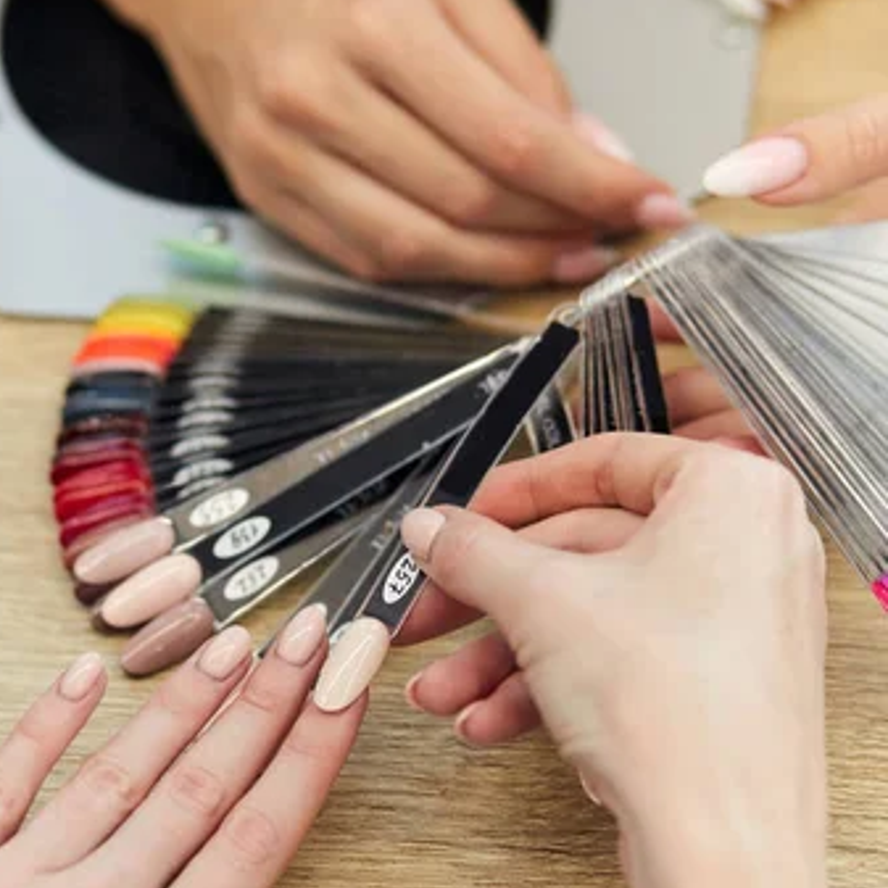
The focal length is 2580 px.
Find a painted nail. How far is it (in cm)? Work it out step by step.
Pixel: (151, 591)
Edges: (101, 617), (198, 567)
Size in the image = √((198 − 101)² + (617 − 567)²) = 109 px
Real size ≈ 2.3 cm
Depth = focal length × real size ÷ size in the image = 2580 × 2.3 ÷ 109 = 54.4 cm
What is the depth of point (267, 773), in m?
0.504
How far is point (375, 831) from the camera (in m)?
0.518
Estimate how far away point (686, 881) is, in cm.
44.4
